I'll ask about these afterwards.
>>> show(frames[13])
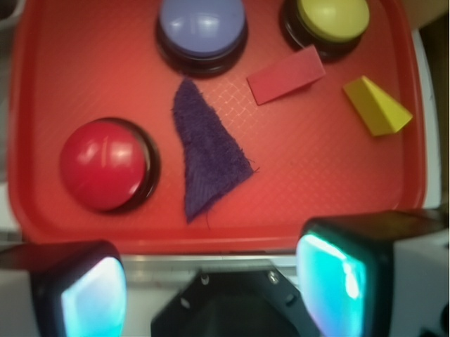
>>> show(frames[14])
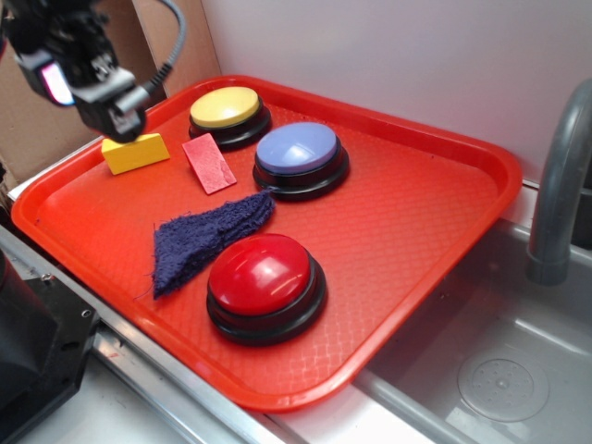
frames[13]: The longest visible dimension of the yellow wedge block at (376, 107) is 6.2 cm.
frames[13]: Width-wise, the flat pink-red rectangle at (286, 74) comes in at 3.0 cm.
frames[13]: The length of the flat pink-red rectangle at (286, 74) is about 6.7 cm.
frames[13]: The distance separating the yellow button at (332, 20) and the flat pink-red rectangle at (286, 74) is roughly 6.1 cm.
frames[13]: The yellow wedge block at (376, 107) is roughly 3.3 cm across.
